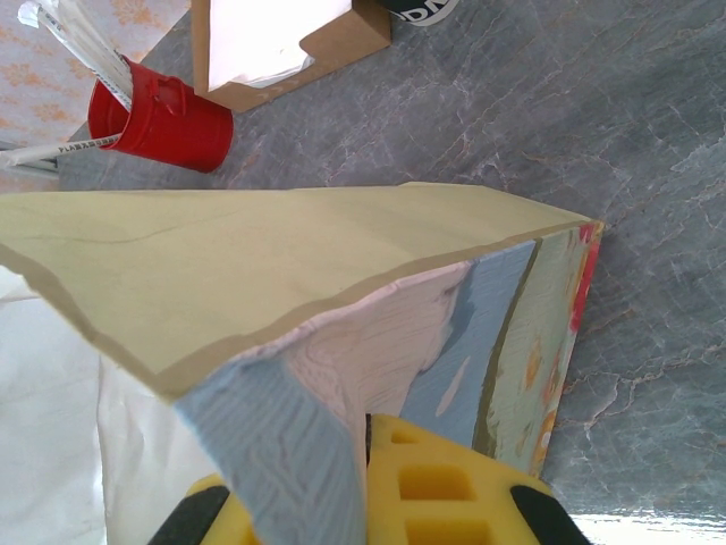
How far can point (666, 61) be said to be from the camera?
0.873 feet

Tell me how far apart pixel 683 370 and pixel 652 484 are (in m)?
0.07

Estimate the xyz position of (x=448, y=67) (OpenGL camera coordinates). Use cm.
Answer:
(6.4, 16.0, -35.1)

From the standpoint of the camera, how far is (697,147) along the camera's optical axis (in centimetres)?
25.5

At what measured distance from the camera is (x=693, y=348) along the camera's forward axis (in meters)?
0.25

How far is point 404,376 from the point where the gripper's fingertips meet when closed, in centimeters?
1.5

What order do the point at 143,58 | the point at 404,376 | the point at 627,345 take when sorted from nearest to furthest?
the point at 404,376
the point at 627,345
the point at 143,58

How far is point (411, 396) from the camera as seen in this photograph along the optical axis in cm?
10.3

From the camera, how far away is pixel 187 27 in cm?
58.0

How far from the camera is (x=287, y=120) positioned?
456 millimetres

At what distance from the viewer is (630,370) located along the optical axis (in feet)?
0.89

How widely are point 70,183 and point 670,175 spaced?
0.88 meters

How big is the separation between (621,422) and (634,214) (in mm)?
129

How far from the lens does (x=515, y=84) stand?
1.047ft

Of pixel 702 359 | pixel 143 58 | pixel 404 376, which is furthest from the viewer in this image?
pixel 143 58

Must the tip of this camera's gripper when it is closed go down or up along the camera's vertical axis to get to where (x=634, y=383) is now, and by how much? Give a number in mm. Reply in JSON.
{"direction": "down", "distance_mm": 34}

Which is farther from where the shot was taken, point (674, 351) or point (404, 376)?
point (674, 351)

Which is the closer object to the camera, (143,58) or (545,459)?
(545,459)

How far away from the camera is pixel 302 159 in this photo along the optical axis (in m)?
0.44

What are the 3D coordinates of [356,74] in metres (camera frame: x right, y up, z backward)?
(-0.010, 0.179, -0.406)

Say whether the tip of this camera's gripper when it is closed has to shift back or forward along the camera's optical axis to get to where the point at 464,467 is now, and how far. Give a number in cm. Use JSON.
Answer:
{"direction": "back", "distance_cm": 2.5}

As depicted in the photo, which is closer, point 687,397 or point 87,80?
point 687,397

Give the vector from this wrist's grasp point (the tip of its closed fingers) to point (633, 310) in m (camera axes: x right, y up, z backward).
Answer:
(0.163, 0.010, -0.177)

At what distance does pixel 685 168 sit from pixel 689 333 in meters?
0.10

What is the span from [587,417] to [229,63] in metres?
0.44

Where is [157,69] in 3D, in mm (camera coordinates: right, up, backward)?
(-297, 281, -621)

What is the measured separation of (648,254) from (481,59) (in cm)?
18.5
